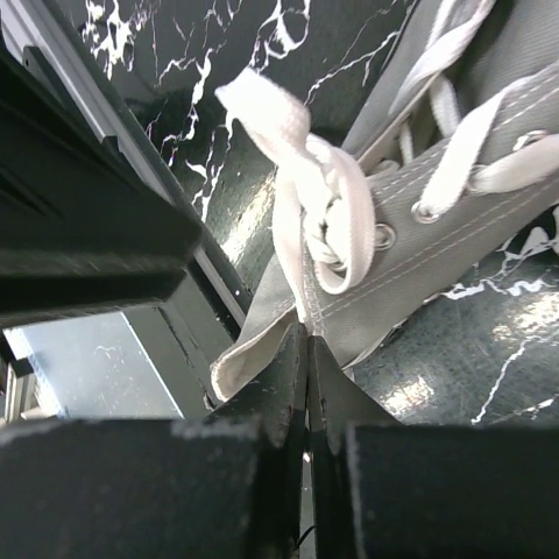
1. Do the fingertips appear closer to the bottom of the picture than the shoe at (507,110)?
Yes.
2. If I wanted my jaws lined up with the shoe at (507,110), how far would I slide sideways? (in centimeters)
It's 4.9 centimeters to the right.
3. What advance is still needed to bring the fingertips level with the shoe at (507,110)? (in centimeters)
It's 2.2 centimeters.
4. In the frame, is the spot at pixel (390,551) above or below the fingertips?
In the frame, the spot at pixel (390,551) is below the fingertips.
